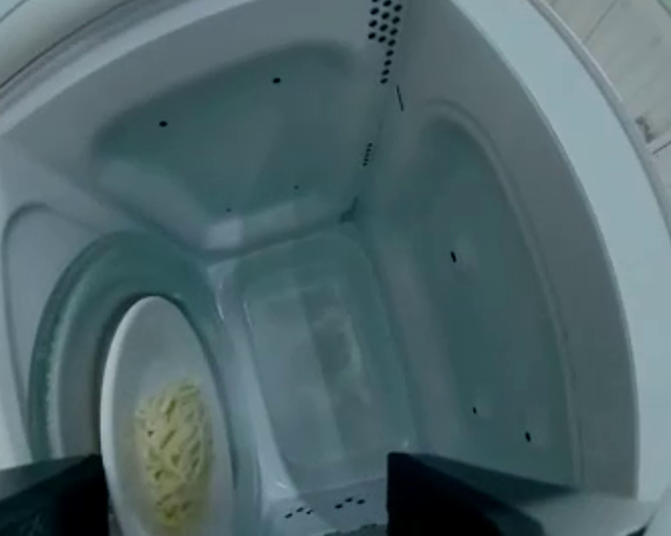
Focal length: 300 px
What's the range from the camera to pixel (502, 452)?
172 mm

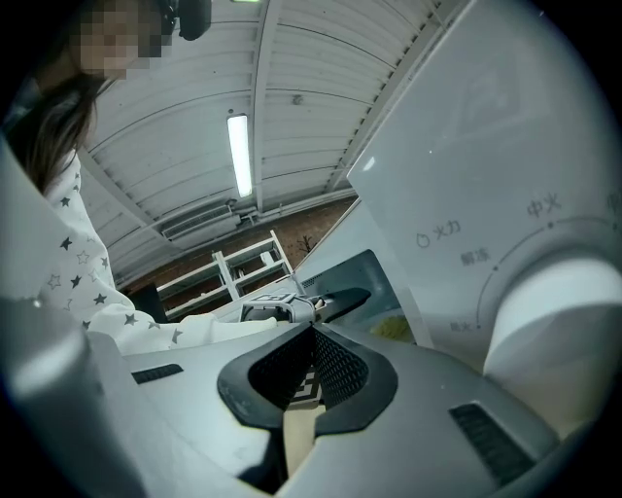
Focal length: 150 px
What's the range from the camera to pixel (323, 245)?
180 mm

